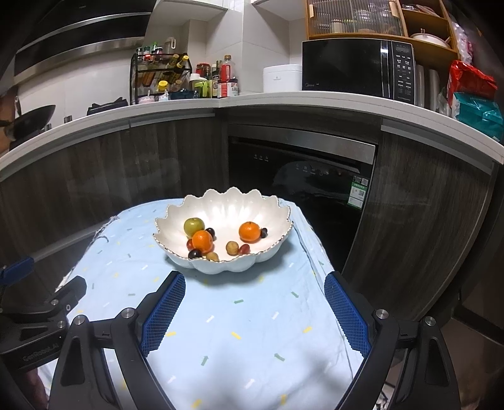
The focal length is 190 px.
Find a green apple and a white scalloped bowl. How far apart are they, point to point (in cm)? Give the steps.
Green apple: pixel (193, 227), depth ≈ 39.7 cm
White scalloped bowl: pixel (220, 265), depth ≈ 28.2 cm
Gap in the image plane ≈ 9.4 cm
Depth gap = 39.7 - 28.2 = 11.5 cm
Total distance = √(gap in the image plane² + depth gap²) = √(9.4² + 11.5²) = 14.9 cm
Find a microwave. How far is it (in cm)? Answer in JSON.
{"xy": [359, 68], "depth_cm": 42.2}
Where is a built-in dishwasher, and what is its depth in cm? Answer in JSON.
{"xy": [299, 170], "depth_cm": 57.4}
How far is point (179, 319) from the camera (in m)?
0.246
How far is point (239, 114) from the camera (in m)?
0.676
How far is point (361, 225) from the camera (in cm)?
47.6
